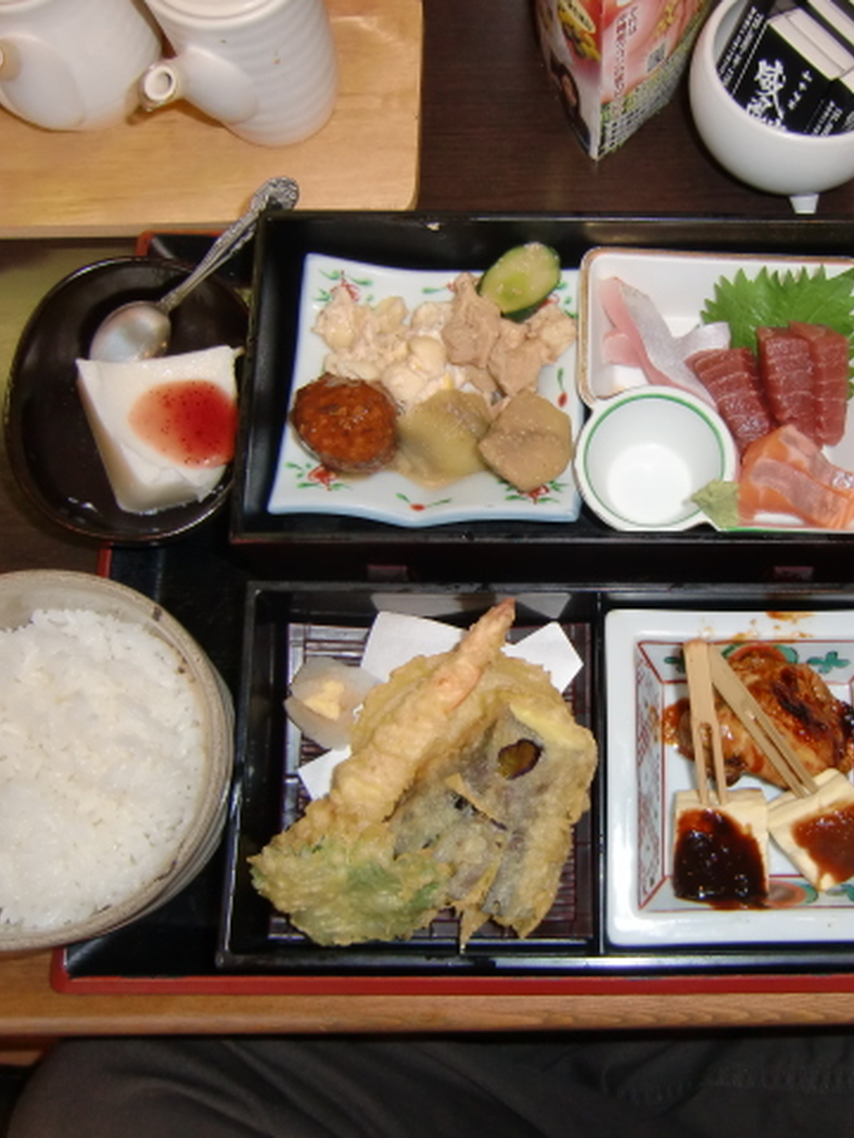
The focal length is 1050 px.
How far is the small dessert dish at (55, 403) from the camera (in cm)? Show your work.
Opposite edges: (125, 257), (125, 543)
True span ≈ 12.2 cm
Span in pixels = 543 − 257 = 286 px
Depth = focal length × true span ÷ span in pixels = 1050 × 12.2 ÷ 286 = 44.8 cm
